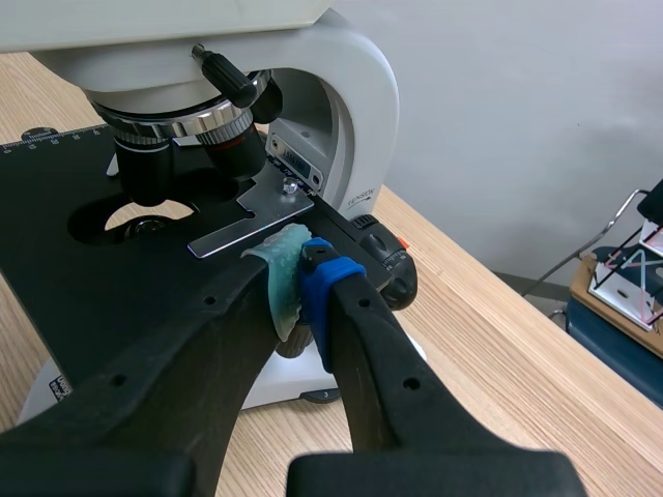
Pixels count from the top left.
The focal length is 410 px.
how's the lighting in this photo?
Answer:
bright and fairly even
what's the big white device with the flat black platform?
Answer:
a microscope
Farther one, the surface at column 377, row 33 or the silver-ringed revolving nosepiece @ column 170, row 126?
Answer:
The surface at column 377, row 33.
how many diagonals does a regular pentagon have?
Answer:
a regular pentagon has five diagonals.
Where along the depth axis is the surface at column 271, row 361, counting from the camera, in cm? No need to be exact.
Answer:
Roughly 29 cm.
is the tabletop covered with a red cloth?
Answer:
no, the tabletop is bare light wood.
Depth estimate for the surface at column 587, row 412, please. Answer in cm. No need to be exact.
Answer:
Roughly 40 cm.
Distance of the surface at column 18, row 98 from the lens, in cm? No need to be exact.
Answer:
Roughly 50 cm.
